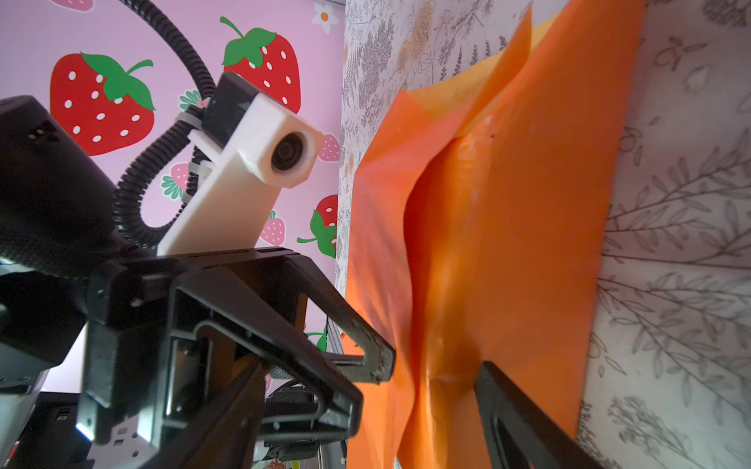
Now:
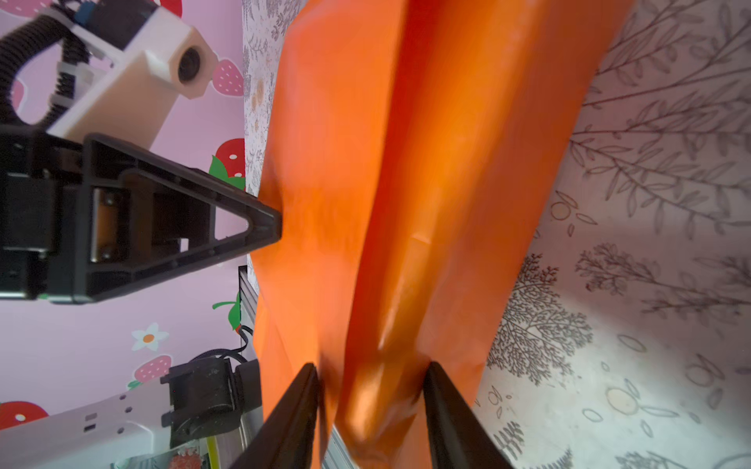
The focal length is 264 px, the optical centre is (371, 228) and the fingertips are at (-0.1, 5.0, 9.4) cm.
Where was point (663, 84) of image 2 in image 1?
[678, 258]
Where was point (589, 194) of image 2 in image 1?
[616, 342]
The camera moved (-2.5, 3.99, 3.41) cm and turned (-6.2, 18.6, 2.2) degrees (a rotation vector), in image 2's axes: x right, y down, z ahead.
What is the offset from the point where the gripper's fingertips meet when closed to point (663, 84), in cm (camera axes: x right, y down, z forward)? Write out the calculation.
Match in image 1: (678, 258)
Lens distortion: small
Corrected for the turn = (678, 258) rotated by (6.2, -18.6, -2.2) degrees = (527, 218)
Shift in x = 527 − 663 = -136 px
Pixels from centre = 527 − 371 = 156 px
Depth = (focal length × move right − pixels from centre × move ahead) / shift = (264 × (-2.5) − 156 × 3.41) / (-136) = (-660 − 531.96) / (-136) = -1191.96 / (-136) = 8.8 cm
Right of the camera ≈ 9.8 cm
Down from the camera ≈ -4.5 cm
From the fingertips = (right, down, depth) − fingertips = (9.8, -4.5, 8.8) − (-0.1, 5.0, 9.4) = (9.9, -9.5, -0.6) cm
Would the fingertips close on that exact spot? no
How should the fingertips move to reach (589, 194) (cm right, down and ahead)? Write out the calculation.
Match in image 1: (616, 342)
Lens distortion: small
Corrected for the turn = (616, 342) rotated by (6.2, -18.6, -2.2) degrees = (488, 285)
Shift in x = 488 − 589 = -101 px
Pixels from centre = 488 − 371 = 117 px
Depth = (focal length × move right − pixels from centre × move ahead) / shift = (264 × (-2.5) − 117 × 3.41) / (-101) = (-660 − 398.97) / (-101) = -1058.97 / (-101) = 10.5 cm
Right of the camera = (x − centre x) × depth / focal length = (589 − 371) × 10.5 / 264 = 8.7 cm
Down from the camera = (y − centre y) × depth / focal length = (194 − 228) × 10.5 / 264 = -1.4 cm
From the fingertips = (right, down, depth) − fingertips = (8.7, -1.4, 10.5) − (-0.1, 5.0, 9.4) = (8.8, -6.4, 1.1) cm
Would the fingertips close on that exact spot? no
